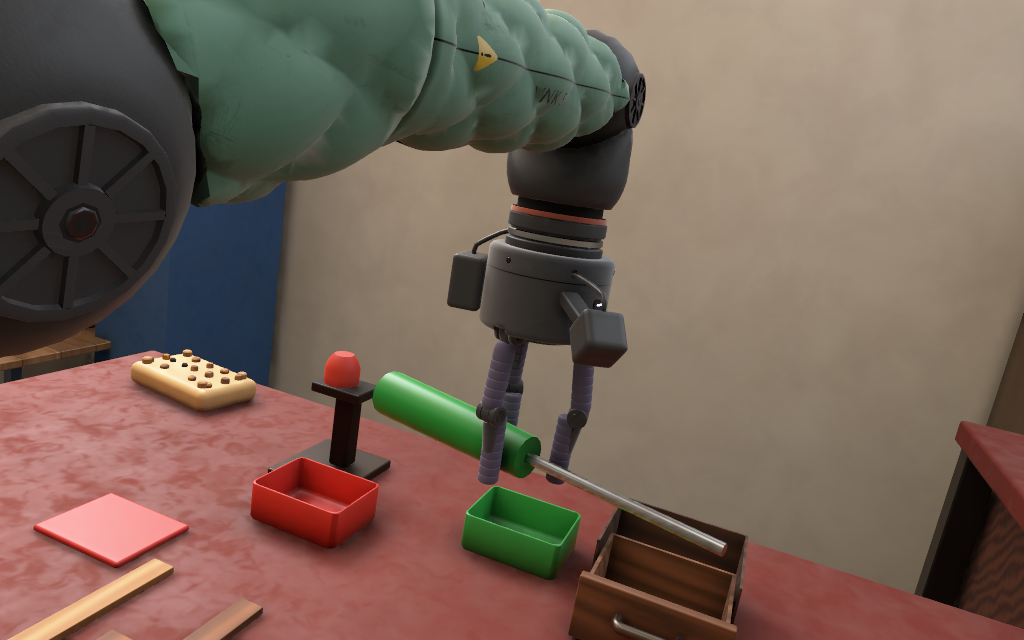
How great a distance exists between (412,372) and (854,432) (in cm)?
137.3

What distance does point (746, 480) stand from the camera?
2014 millimetres

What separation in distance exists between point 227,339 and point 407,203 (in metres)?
0.75

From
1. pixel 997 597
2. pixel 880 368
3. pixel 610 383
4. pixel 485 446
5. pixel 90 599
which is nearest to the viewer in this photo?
pixel 485 446

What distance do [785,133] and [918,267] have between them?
1.592ft

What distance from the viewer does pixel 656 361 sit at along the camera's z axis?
2.06m

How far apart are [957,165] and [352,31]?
193.9 centimetres

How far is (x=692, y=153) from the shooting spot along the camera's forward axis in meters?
1.94

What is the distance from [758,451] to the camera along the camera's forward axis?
1.99m

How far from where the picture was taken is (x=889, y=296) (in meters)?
1.81

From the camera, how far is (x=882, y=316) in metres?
1.82

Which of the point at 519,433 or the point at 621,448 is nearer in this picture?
the point at 519,433

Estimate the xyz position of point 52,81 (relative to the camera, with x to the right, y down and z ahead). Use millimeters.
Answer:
(-77, -40, 115)

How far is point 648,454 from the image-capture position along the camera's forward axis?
6.923 feet

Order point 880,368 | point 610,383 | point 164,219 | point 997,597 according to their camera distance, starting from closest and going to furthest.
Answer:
point 164,219 < point 997,597 < point 880,368 < point 610,383

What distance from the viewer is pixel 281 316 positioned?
2542 mm

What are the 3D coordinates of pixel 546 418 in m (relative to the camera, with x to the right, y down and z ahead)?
(0.111, 0.316, 2.216)

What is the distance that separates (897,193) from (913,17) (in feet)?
1.40

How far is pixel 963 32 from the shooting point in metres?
1.67

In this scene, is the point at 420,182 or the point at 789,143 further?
the point at 420,182

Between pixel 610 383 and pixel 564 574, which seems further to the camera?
pixel 610 383

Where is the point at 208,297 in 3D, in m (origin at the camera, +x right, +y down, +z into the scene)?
(-0.960, -0.071, 2.184)

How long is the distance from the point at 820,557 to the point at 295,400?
154.9 cm
